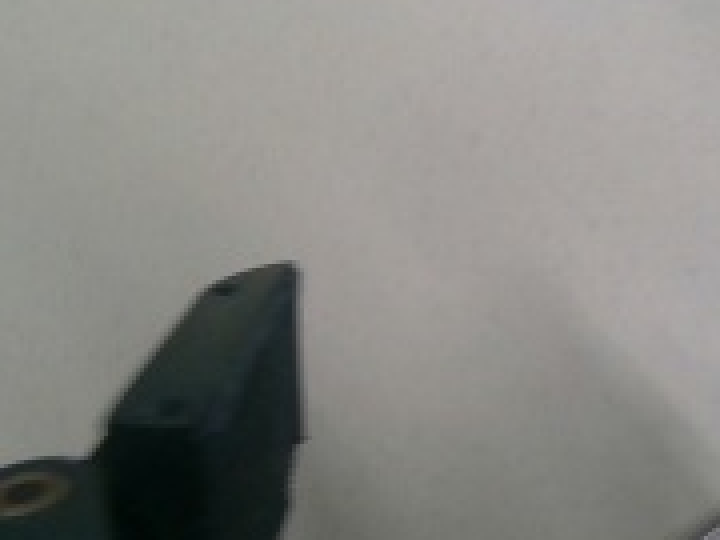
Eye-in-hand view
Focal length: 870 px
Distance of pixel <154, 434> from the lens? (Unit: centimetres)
7.0 cm

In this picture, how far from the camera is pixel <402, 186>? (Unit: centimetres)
17.0 cm

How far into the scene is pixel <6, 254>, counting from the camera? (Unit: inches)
7.4 in

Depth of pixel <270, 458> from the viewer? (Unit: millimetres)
89 mm

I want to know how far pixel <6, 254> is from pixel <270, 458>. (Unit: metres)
0.119 m

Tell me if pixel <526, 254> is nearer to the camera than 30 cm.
yes

